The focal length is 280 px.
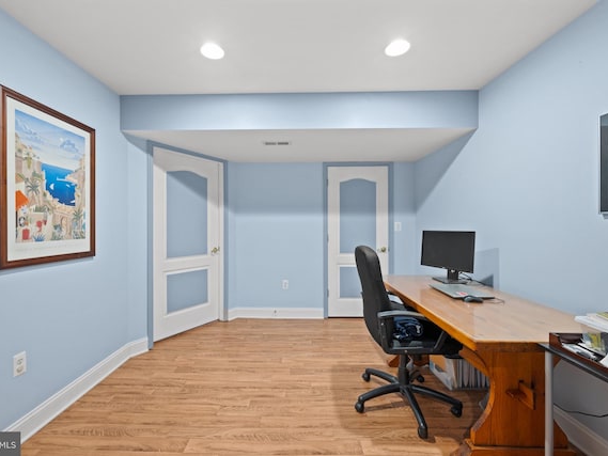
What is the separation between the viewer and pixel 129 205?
2620mm

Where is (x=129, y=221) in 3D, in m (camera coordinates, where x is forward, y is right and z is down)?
(2.62, -1.67, -0.06)

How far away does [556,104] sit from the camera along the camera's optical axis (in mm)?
1823

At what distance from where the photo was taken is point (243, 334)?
3.22 metres

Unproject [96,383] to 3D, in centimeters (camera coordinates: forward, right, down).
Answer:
(216, -165, 124)

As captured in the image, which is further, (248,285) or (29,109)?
(248,285)

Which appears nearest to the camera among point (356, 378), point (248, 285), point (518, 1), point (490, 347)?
point (490, 347)

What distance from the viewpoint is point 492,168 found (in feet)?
7.82

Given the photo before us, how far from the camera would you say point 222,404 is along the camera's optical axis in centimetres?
196

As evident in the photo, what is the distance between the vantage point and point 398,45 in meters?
1.88

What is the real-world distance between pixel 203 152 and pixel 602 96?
3.18 meters

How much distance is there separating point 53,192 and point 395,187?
11.7ft

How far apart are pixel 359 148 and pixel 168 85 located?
199 centimetres

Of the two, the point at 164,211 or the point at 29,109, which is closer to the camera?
the point at 29,109

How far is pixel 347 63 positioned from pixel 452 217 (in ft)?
5.94

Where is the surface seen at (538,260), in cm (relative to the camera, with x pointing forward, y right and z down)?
(195, 153, 21)

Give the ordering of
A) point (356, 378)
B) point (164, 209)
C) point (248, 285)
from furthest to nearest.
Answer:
point (248, 285), point (164, 209), point (356, 378)

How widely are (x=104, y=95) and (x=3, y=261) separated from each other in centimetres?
158

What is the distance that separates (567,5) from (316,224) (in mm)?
2801

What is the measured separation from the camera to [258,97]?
98.9 inches

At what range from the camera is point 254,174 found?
12.4ft

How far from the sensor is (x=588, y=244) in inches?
64.3

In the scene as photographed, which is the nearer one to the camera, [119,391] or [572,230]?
[572,230]
